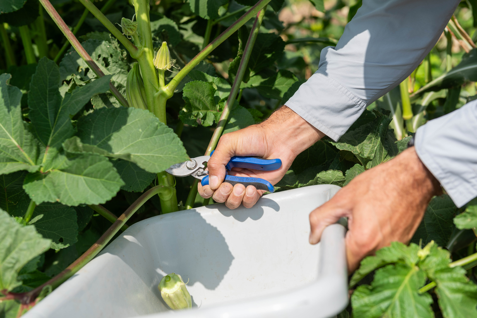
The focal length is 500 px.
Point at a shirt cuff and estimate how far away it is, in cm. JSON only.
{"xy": [326, 105], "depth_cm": 79.7}
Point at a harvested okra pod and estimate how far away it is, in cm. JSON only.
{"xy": [175, 292], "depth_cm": 66.0}
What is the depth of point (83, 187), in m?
0.577
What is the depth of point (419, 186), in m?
0.608
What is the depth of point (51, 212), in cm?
67.2
